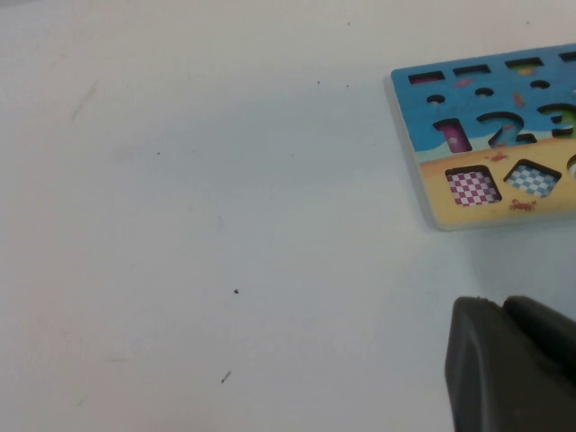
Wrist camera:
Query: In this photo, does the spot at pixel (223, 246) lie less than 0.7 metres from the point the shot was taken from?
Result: yep
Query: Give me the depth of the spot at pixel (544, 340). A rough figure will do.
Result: In camera coordinates, the spot at pixel (544, 340) has a depth of 0.09 metres.
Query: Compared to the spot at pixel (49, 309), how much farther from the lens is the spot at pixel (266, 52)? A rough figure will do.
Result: With the spot at pixel (49, 309) set to zero depth, the spot at pixel (266, 52) sits at 0.17 metres.
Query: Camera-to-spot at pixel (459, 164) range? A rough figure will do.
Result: Measured from the camera, the spot at pixel (459, 164) is 0.35 metres away.
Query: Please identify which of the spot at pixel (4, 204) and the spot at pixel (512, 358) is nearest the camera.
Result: Between the spot at pixel (4, 204) and the spot at pixel (512, 358), the one that comes first in depth is the spot at pixel (512, 358).
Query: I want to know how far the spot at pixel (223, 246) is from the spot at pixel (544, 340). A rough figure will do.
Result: The actual distance between the spot at pixel (223, 246) and the spot at pixel (544, 340) is close to 0.26 metres.
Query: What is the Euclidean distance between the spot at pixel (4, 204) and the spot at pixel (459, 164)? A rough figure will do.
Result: The direct distance between the spot at pixel (4, 204) and the spot at pixel (459, 164) works out to 0.32 metres.
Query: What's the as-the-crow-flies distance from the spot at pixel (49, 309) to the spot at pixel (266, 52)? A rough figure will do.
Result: Straight-line distance, the spot at pixel (49, 309) to the spot at pixel (266, 52): 0.29 metres.
